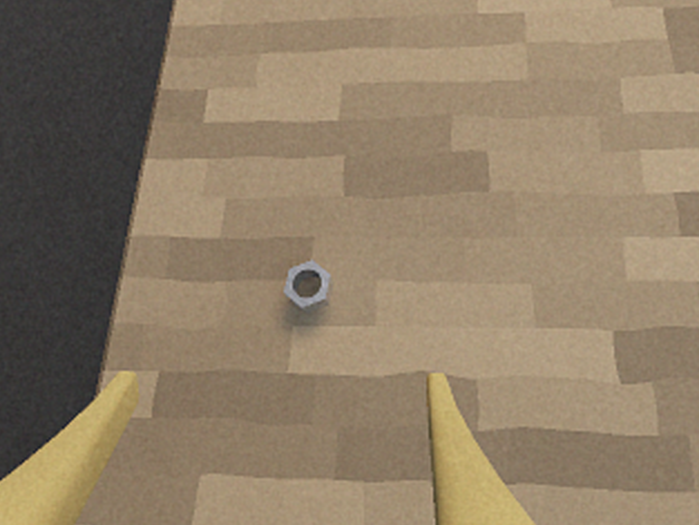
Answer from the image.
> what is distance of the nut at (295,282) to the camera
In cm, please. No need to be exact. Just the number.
18
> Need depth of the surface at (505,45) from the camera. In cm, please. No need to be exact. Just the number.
20
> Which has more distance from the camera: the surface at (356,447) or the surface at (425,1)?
surface at (425,1)
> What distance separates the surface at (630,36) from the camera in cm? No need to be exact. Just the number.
19
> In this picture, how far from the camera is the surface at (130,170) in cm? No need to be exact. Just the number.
46
